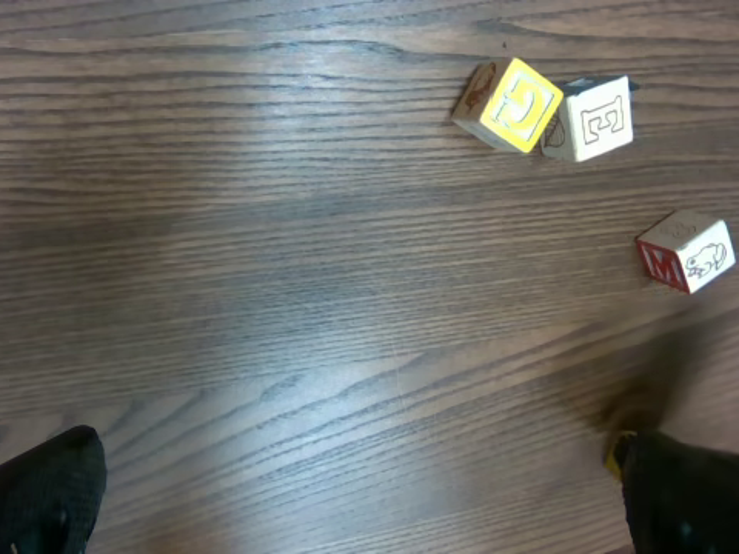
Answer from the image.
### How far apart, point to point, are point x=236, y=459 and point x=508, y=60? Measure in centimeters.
Roughly 23.8 centimeters.

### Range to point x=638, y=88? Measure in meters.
Roughly 0.258 meters.

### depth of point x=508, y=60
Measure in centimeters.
Roughly 20.9 centimeters.

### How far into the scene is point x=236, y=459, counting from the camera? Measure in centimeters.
Roughly 27.0 centimeters.

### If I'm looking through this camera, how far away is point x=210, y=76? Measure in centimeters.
Roughly 20.8 centimeters.

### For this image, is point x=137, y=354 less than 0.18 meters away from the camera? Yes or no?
No.

